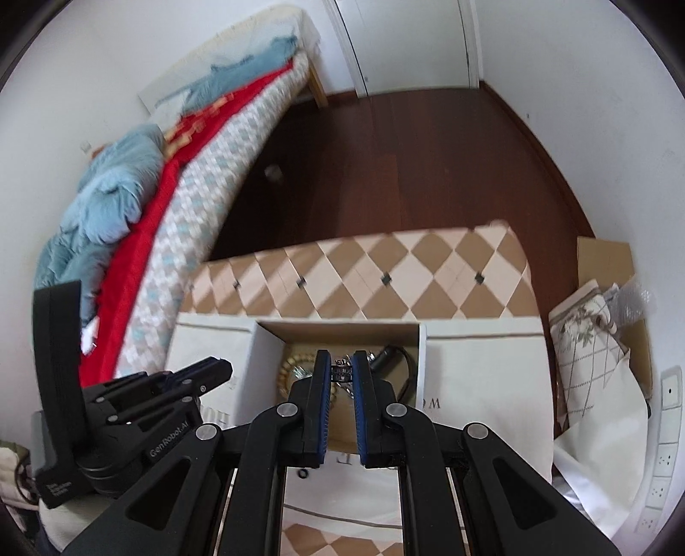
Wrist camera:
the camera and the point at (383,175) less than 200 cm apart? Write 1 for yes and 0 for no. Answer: 1
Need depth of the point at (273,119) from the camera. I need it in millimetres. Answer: 881 mm
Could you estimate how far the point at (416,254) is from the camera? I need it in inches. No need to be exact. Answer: 13 in
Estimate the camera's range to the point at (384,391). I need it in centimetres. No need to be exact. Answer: 9 cm
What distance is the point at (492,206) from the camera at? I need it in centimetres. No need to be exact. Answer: 86 cm
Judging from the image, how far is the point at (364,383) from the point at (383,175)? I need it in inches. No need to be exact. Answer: 45 in
